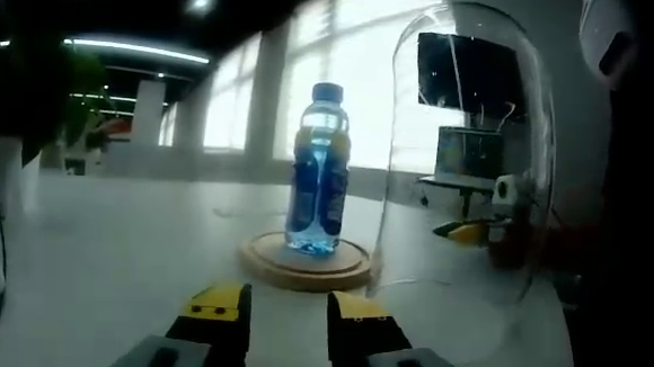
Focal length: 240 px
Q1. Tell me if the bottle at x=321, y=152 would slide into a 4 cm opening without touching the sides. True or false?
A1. False.

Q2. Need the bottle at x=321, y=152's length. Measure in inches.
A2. 8.1 in.

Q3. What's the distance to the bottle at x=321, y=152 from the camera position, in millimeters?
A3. 264 mm.

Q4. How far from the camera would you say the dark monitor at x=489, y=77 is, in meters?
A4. 0.719 m.

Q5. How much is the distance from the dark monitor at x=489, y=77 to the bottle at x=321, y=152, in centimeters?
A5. 103.8 cm.

